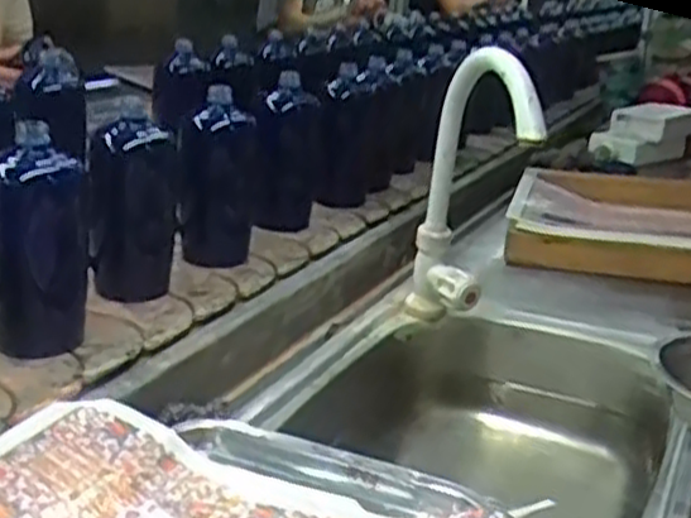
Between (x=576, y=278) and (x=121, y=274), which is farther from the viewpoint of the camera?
(x=576, y=278)

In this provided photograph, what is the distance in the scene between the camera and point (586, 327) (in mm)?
994

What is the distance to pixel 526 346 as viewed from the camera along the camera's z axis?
99.2 centimetres

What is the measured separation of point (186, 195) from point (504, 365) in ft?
1.30

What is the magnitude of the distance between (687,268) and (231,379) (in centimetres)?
59.3

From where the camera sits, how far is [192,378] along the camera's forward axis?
775mm

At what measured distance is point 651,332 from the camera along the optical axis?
3.169 feet

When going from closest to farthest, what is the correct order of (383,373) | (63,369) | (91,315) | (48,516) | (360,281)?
1. (48,516)
2. (63,369)
3. (91,315)
4. (383,373)
5. (360,281)

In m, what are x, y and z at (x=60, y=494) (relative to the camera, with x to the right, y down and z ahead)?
(-0.184, 0.152, 0.596)

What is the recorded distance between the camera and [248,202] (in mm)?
1115

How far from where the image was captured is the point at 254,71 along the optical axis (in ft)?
4.89

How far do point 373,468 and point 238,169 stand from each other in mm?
524

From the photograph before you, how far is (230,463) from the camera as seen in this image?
2.207 ft

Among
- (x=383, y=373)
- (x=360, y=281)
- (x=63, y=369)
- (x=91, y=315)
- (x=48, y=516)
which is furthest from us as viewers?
(x=360, y=281)

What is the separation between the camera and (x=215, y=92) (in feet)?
3.34

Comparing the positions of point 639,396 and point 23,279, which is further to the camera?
point 639,396

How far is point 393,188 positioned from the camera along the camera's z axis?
1381 mm

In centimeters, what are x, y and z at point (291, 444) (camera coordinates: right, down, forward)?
(-3.9, 13.4, 67.0)

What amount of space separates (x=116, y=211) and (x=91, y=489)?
1.188 feet

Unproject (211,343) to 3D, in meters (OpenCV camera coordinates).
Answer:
(-0.116, 0.073, 0.801)

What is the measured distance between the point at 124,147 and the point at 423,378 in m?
0.39

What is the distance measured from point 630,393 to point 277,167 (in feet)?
1.65

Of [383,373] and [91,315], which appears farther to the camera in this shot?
[383,373]
